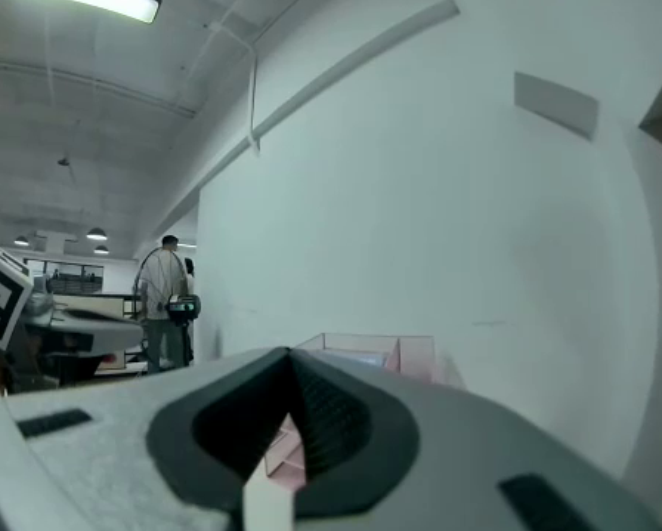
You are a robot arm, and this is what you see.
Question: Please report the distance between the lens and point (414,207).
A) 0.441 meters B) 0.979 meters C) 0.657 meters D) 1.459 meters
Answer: C

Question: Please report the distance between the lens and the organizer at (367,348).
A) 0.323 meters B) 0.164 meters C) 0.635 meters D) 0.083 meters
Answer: C

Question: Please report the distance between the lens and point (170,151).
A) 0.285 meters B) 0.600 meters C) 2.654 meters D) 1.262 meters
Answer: C

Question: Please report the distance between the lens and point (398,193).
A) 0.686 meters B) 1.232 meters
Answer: A

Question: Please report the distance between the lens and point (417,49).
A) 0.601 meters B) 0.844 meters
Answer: A

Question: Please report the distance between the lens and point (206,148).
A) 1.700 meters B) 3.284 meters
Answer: A

